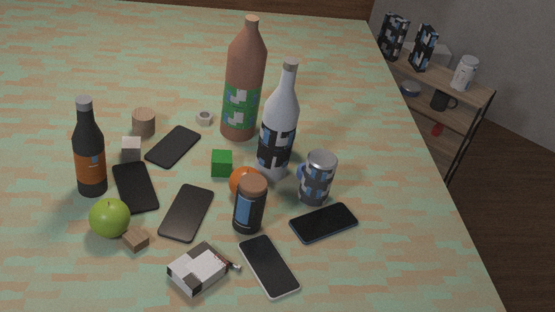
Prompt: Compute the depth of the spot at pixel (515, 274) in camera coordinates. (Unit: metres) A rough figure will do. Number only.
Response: 2.35

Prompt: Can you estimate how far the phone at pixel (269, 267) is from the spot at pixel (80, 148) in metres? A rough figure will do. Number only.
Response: 0.42

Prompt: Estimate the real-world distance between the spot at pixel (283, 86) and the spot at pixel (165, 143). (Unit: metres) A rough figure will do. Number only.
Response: 0.34

